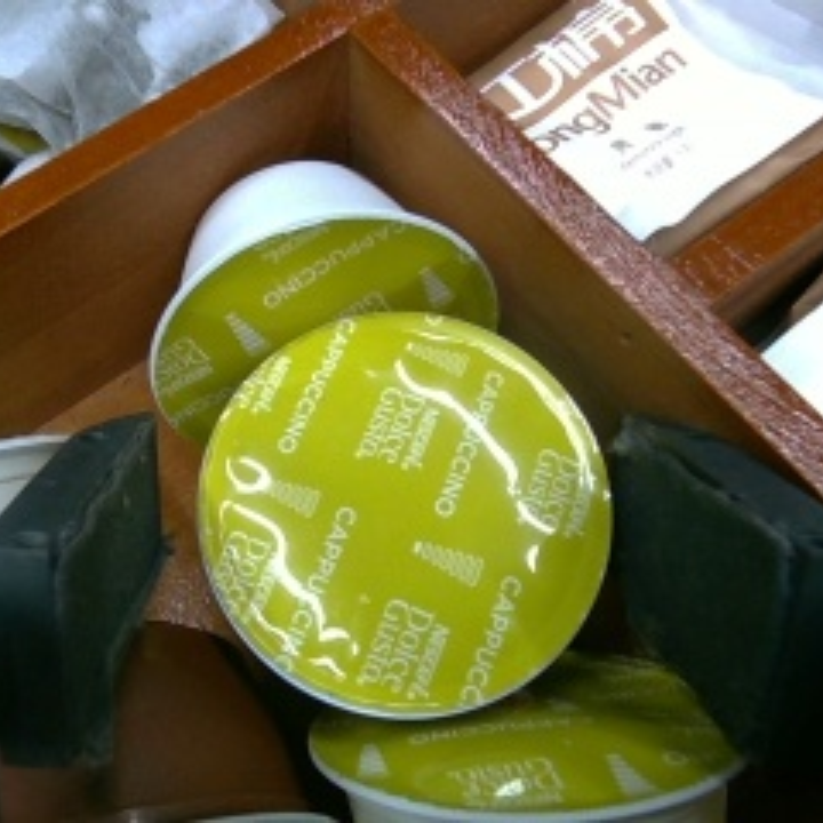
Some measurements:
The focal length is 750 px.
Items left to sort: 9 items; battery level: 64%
<question>Edge to edge, how wide is the yellow-green cappuccino capsule at [406, 512], in centimeters? Leave out the unit.</question>
<answer>4.8</answer>
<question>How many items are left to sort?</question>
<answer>There are 9 items left to sort.</answer>
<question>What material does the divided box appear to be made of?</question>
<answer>Wood</answer>
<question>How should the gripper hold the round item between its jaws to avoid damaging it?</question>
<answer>Gently, by its rim</answer>
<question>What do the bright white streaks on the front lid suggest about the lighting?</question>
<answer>Light glaring off shiny foil</answer>
